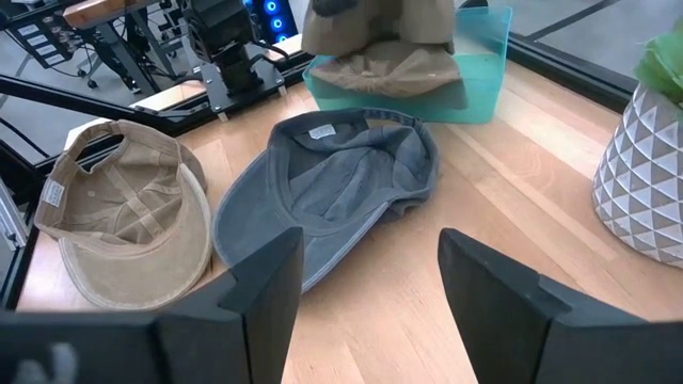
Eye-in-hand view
Operator: Suppose the arm on whichever side of the frame is closer handles the teal bin @ [461, 102]. Is that the right-side arm? Answer in JSON.
Robot: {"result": "yes"}
Operator: If the camera turned toward the teal bin @ [461, 102] and badly overshot, from which edge of the view would the teal bin @ [461, 102] leave, left or right? Answer in JSON.
Robot: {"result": "left"}
